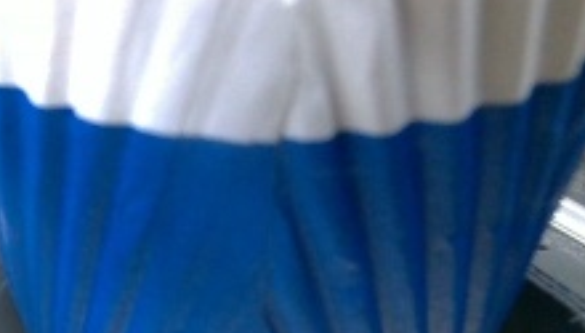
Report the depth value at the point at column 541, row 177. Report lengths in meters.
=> 0.058
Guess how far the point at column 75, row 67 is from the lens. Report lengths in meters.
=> 0.042
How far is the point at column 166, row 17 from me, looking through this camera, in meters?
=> 0.040
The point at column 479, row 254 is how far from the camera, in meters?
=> 0.058
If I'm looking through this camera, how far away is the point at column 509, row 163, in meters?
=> 0.054
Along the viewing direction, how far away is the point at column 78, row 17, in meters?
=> 0.041
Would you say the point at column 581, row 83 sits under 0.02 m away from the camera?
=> No.
